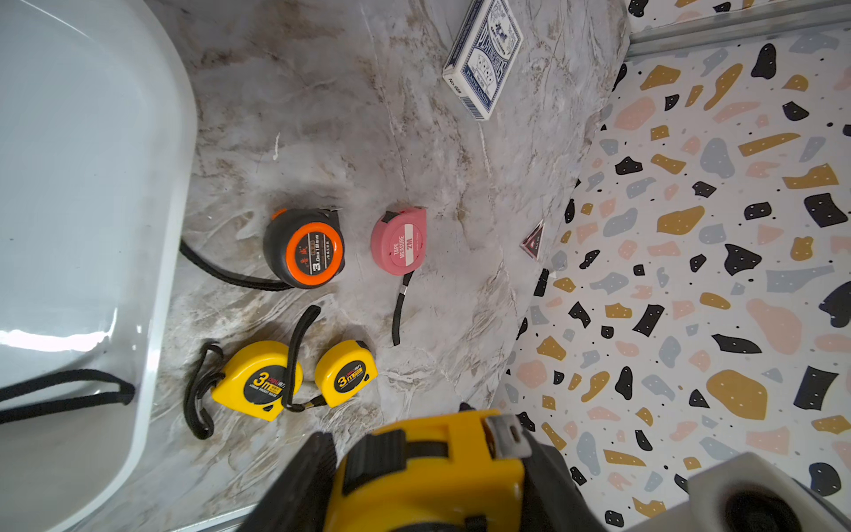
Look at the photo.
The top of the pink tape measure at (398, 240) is twenty-one millimetres above the table.
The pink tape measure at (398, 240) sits two hundred eighty-five millimetres from the camera.
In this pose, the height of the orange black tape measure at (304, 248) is thirty-eight millimetres.
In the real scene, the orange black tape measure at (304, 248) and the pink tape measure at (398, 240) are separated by ninety-six millimetres, point to point.
